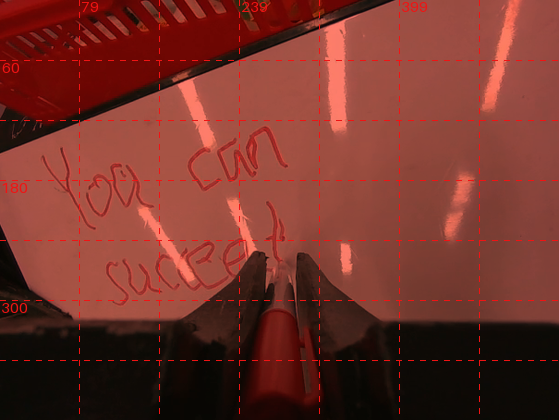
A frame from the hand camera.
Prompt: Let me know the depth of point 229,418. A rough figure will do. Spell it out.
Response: Sixty-three millimetres.

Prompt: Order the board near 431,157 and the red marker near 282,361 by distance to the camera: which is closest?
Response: The red marker.

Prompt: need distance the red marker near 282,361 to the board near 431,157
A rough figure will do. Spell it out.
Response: One hundred forty-five millimetres.

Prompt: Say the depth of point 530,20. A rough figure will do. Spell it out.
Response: One hundred fifty-nine millimetres.

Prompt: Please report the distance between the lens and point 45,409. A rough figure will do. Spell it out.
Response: Twenty-nine millimetres.

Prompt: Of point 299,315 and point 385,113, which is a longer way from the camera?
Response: Point 385,113.

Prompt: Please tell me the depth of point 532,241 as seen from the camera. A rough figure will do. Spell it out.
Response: One hundred seventy-seven millimetres.

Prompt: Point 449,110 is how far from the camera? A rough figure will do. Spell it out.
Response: One hundred seventy-six millimetres.

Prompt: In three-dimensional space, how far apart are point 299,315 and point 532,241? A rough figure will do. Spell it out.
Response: One hundred forty millimetres.

